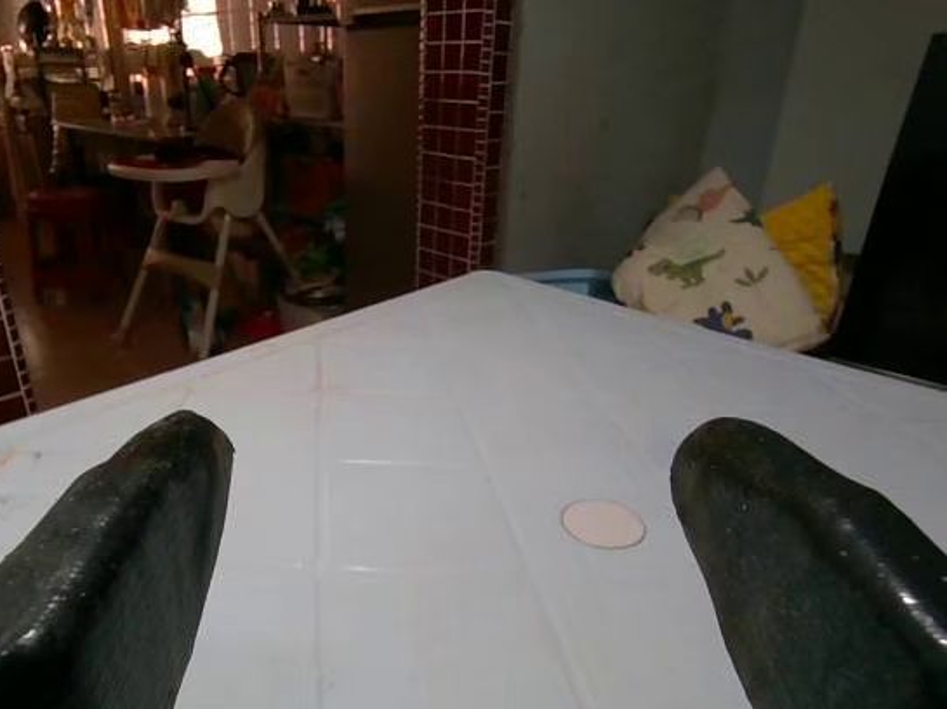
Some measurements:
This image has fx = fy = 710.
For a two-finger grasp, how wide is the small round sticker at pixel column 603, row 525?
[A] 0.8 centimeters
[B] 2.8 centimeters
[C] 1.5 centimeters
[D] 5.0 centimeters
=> D
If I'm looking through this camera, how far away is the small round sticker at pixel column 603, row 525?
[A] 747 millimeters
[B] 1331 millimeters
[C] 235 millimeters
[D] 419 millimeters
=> D
